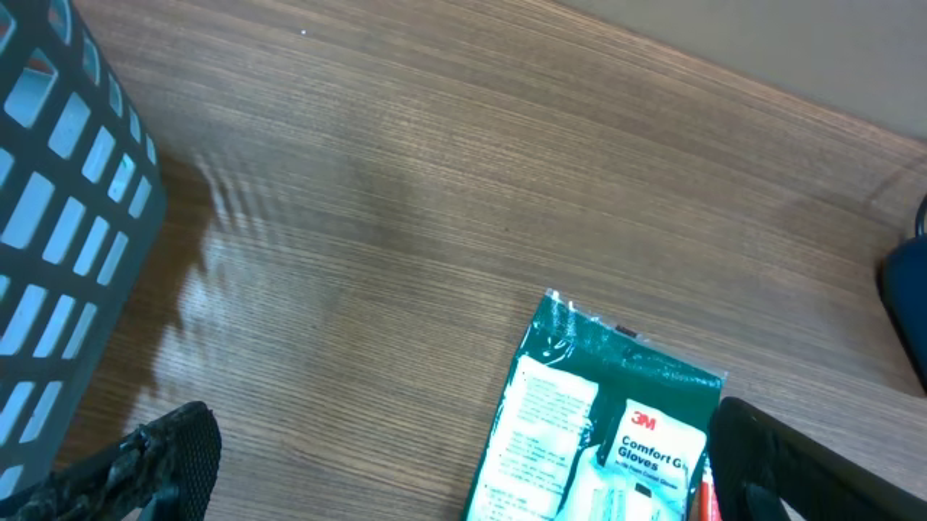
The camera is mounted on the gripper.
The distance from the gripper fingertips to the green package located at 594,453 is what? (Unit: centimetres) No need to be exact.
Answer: Distance is 22 centimetres.
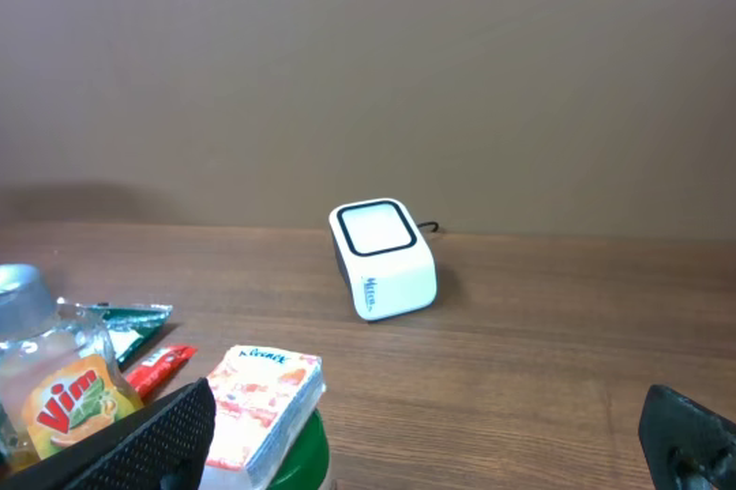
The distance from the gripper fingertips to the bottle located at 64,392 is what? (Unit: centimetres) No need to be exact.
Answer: Distance is 24 centimetres.
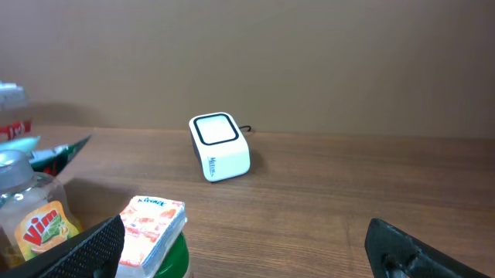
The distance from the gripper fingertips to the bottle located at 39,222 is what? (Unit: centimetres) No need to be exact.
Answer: Distance is 24 centimetres.
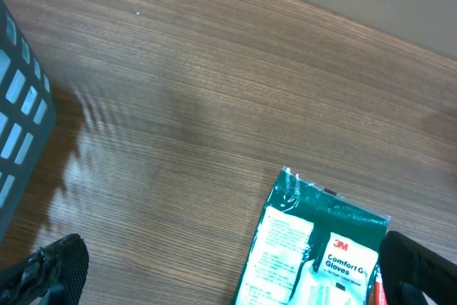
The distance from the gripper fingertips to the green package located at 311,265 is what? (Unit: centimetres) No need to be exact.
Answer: Distance is 22 centimetres.
